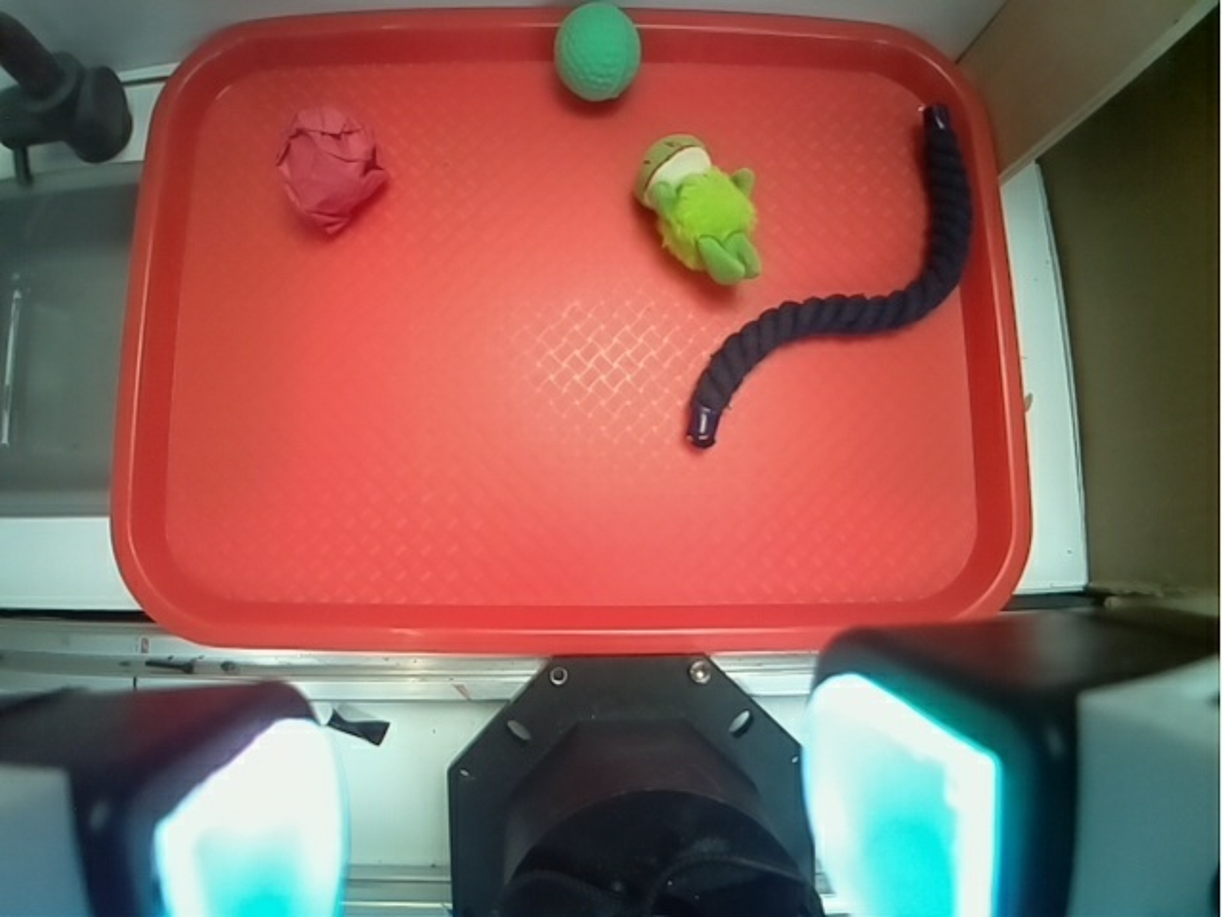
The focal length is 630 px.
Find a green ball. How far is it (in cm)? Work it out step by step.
Location: (596, 46)
Endpoints: (554, 51), (640, 51)
Size in the image = 640 - 554 = 86 px
Physical size ≈ 4.1 cm
Distance from the camera = focal length · physical size / size in the image = 630 · 4.1 / 86 = 30.0 cm
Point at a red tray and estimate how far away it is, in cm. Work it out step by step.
Location: (499, 554)
Endpoints: (126, 331), (1014, 331)
Size in the image = 1014 - 126 = 888 px
Physical size ≈ 41.8 cm
Distance from the camera = focal length · physical size / size in the image = 630 · 41.8 / 888 = 29.7 cm
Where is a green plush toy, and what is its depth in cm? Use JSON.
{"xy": [701, 203], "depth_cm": 27.6}
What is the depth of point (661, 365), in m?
0.299
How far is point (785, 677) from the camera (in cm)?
29.2
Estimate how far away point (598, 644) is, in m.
0.274
